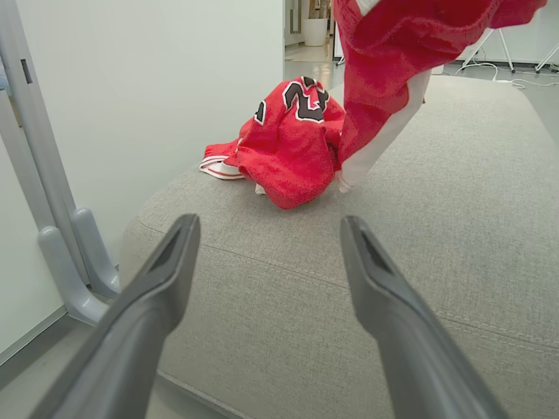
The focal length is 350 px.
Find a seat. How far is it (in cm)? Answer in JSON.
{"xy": [446, 247], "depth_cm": 31.5}
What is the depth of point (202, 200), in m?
0.420
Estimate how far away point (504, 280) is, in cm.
28.4
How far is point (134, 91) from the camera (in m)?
0.704
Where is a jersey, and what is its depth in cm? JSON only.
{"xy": [296, 139], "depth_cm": 36.4}
